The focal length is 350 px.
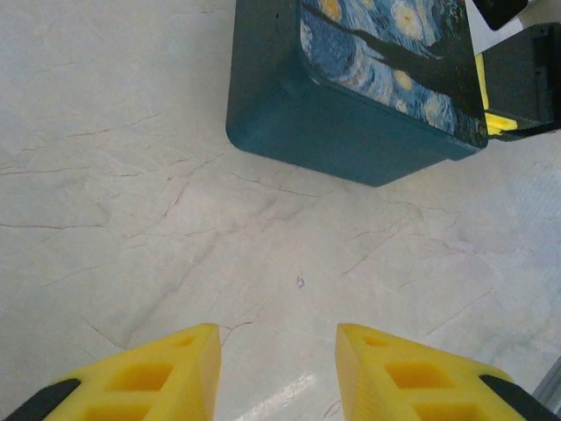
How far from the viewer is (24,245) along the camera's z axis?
0.433 ft

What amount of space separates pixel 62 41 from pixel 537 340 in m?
0.42

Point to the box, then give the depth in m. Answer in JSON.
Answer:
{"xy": [351, 105], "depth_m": 0.146}

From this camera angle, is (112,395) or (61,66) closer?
(112,395)

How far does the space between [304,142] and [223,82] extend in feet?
0.21

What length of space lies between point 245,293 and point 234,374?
3.8cm

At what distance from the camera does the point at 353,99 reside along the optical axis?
0.14 m

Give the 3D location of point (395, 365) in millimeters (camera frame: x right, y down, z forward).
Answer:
(25, 32, 70)

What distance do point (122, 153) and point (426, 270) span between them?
0.715ft

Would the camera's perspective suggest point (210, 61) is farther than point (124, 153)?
Yes

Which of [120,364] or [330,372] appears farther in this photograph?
[330,372]

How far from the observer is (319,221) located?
0.695 ft

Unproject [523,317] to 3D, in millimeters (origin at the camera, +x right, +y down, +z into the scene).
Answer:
(226, 96, 310)

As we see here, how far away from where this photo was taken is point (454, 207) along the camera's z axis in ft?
0.96

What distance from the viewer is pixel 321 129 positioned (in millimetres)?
168

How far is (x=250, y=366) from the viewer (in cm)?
16.7

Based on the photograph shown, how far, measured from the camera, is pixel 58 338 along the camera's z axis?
131mm

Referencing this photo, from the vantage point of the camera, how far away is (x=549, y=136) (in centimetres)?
45.2
